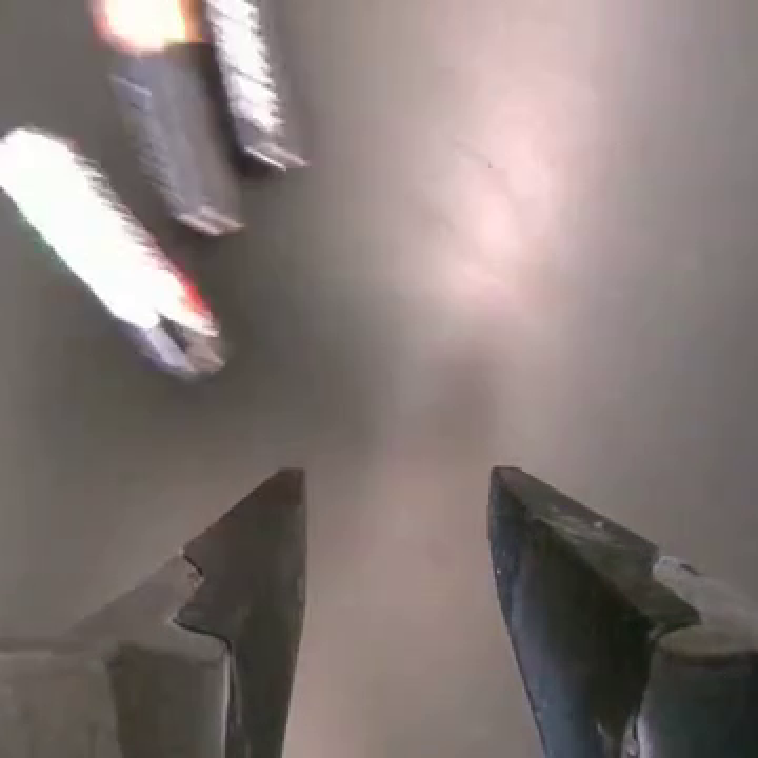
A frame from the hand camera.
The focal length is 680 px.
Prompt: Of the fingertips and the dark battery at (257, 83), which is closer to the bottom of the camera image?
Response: The fingertips are nearer the bottom of the camera image than the dark battery at (257, 83).

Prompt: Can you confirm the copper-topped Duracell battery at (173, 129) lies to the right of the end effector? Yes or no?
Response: no

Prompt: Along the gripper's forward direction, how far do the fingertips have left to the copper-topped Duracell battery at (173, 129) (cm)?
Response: Something like 4.4 cm.

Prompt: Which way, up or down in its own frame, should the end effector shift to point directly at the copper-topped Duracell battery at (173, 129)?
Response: Move the gripper up.

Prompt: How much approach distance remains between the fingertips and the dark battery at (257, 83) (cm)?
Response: Approx. 5.0 cm.

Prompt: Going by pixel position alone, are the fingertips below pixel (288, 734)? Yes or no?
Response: No.

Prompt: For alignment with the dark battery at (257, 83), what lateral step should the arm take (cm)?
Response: Best guess: 2.3 cm to the left.

